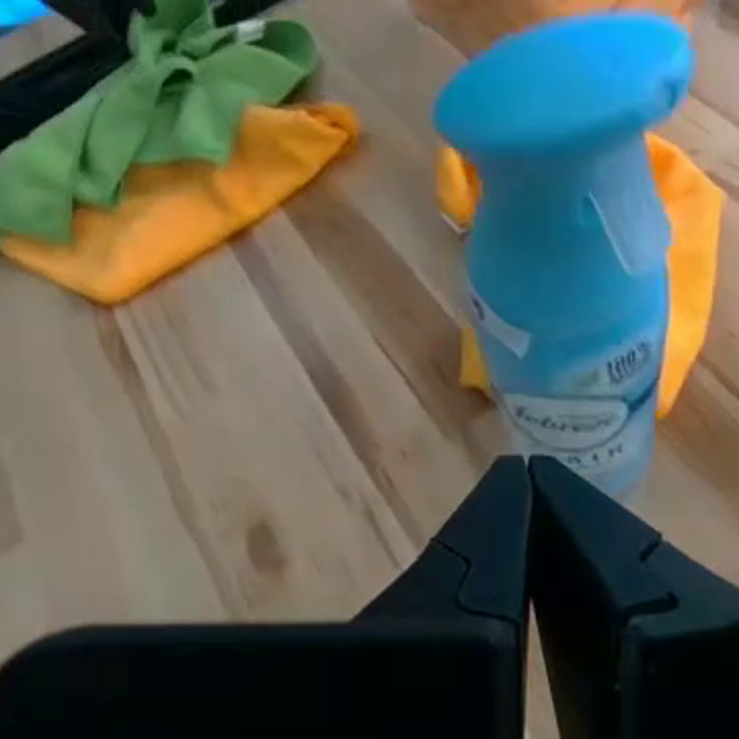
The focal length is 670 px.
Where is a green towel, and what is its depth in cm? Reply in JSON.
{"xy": [159, 111], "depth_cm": 46.0}
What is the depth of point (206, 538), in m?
0.35
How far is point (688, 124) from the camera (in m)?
0.43
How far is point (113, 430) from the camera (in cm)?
39.8
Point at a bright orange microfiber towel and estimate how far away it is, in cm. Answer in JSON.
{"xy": [191, 202], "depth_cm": 45.6}
